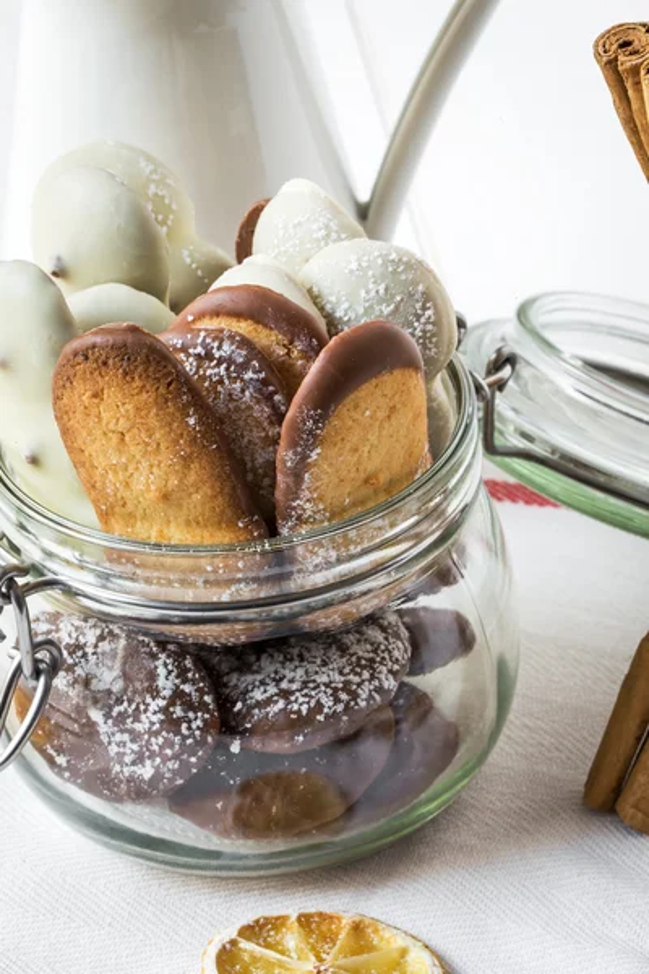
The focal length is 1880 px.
Kindly provide the distance between the golden brown biscuit at pixel (284,784) and the white chocolate-covered cookie at pixel (138,181).
Answer:
13.2 centimeters.
Checking: how far is the surface at (461,448) from the surface at (226,692)?
Answer:
6.7 centimeters.
Estimate the distance from the camera to the golden brown biscuit at pixel (284,784).
Answer:
36.4 centimeters.
Depth of the white chocolate-covered cookie at pixel (138,181) from the viewer?
Answer:
40.0 centimeters.
Say whether the surface at (429,633) is located less than 20 centimeters from the camera that shot this.
Answer:
No.
At what distance from the camera does the surface at (461,448) appear?
Answer:
37.4 centimeters.
If I drew a straight line from the surface at (429,633) to the surface at (151,676), how long would it be?
Answer:
5.7 centimeters.
Say the depth of the surface at (151,676).
Answer:
36.1 centimeters.
